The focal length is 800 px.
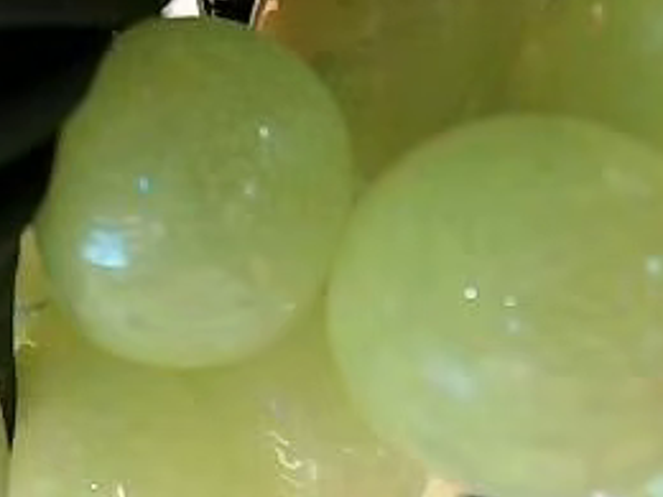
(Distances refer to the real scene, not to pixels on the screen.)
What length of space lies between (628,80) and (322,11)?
32mm

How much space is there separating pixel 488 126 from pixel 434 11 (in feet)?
0.066

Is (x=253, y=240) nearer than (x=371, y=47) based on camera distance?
Yes

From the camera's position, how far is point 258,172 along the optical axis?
6.9 cm

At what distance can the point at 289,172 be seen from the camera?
7.0 cm

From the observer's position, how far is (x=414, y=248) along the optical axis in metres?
0.067

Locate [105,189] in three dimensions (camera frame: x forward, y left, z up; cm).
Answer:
(6.8, 1.8, 0.5)

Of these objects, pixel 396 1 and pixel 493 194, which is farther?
pixel 396 1

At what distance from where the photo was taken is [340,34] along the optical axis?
0.089 metres

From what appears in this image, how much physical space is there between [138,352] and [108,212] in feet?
0.044

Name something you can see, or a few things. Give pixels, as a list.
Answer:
- grapes [526, 302]

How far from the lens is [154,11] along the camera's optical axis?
0.071 meters

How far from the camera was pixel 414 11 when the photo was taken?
8.7cm

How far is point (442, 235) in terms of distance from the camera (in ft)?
0.218

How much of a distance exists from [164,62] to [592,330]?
0.042 m

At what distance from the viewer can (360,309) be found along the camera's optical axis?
0.068m

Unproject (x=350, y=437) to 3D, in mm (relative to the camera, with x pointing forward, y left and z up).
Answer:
(79, -2, -19)
